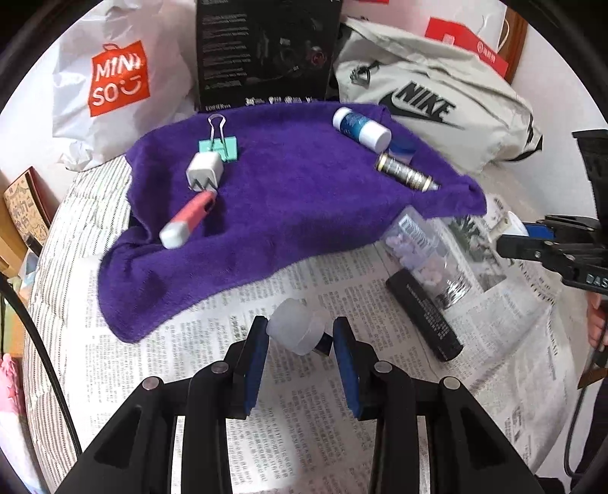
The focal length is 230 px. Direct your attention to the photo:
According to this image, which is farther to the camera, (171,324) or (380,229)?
(380,229)

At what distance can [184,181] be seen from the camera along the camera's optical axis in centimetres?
20.1

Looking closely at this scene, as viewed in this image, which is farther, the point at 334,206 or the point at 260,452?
the point at 334,206

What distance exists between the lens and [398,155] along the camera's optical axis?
22.3cm

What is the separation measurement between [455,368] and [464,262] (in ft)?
0.348

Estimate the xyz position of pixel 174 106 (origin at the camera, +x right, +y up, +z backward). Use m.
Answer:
(-0.179, 0.222, -0.238)

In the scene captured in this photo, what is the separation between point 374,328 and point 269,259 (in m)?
0.084

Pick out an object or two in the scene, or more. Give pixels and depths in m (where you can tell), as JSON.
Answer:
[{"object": "black bar", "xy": [424, 320], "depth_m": 0.142}, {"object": "purple towel", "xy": [296, 205]}, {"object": "gold-black tube", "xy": [406, 176], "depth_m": 0.222}, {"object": "Nike bag", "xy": [429, 103], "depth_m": 0.250}, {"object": "newspaper", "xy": [312, 429], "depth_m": 0.108}, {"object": "blue-white bottle", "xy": [361, 127], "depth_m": 0.243}]

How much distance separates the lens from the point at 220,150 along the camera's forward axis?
21.4cm

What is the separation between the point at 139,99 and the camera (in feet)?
0.575

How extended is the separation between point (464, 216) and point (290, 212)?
20.6 centimetres

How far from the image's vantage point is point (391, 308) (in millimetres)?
157

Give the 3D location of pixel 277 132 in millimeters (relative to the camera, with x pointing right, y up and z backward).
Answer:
(-29, 166, -262)

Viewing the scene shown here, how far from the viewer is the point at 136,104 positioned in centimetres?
17.9

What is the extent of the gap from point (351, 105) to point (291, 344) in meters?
0.331

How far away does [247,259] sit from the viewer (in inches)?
5.61

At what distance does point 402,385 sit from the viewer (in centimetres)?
6.6

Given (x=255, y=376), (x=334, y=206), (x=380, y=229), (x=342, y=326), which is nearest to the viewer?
(x=255, y=376)
